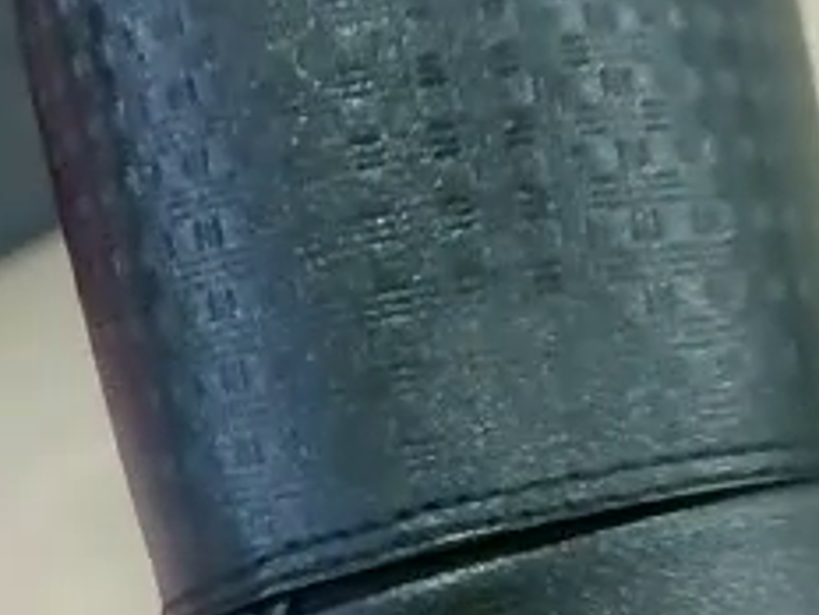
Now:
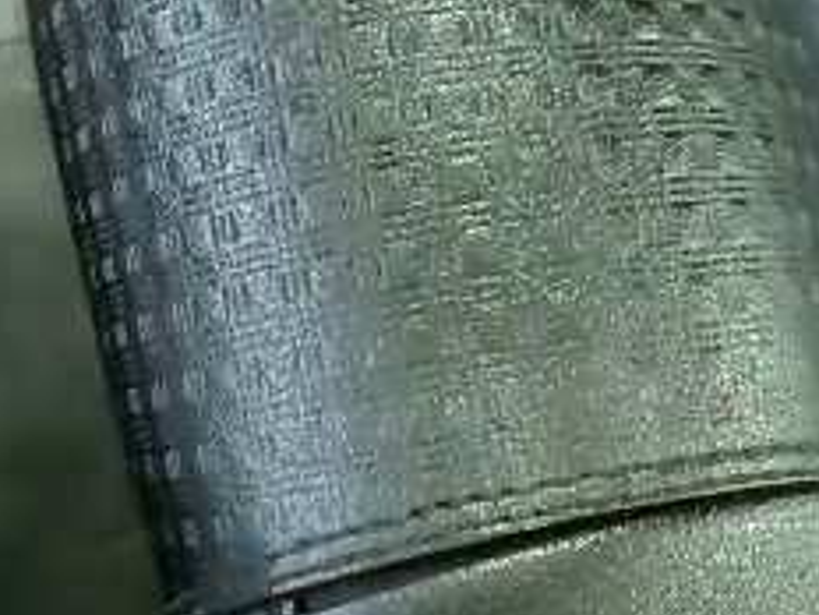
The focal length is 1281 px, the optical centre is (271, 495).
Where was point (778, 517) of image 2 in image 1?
moved
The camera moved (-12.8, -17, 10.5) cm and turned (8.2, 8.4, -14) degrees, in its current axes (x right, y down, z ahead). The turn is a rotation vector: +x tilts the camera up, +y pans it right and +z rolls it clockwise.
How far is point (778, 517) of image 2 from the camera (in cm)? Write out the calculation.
In image 1: it moved, so can't triangulate
Estimated depth ≈ 9.0 cm
